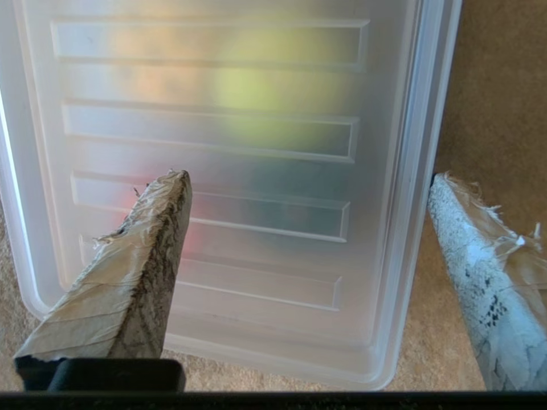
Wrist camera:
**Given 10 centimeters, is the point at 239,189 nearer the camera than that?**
No

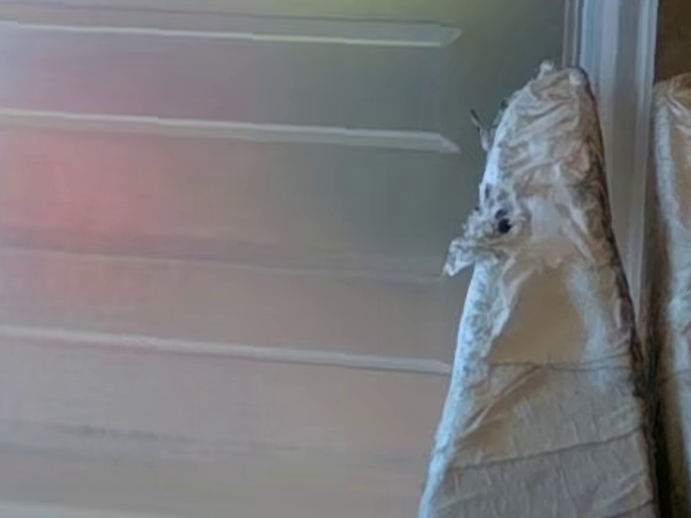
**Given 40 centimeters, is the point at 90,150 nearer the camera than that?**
Yes

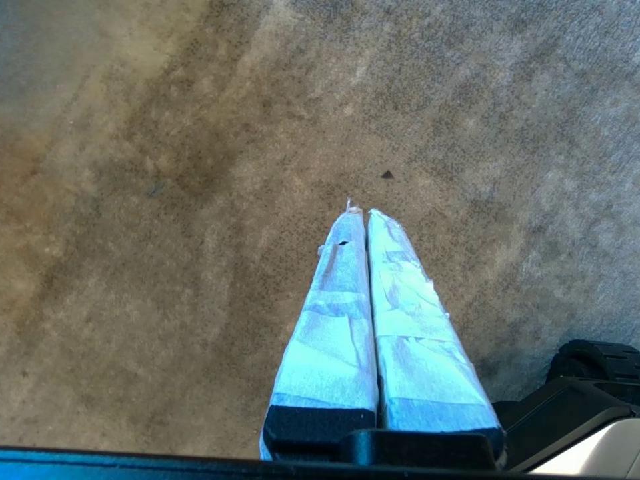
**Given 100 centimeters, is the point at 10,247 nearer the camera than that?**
Yes

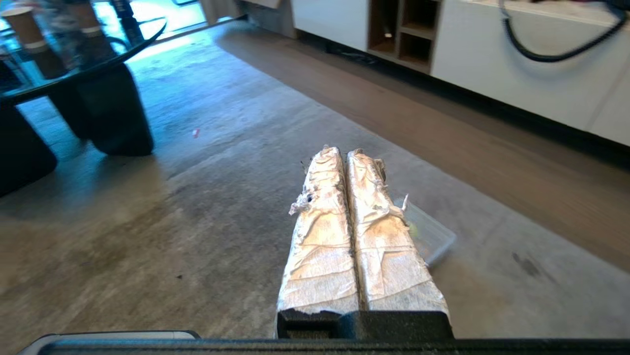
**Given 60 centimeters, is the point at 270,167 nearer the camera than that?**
No

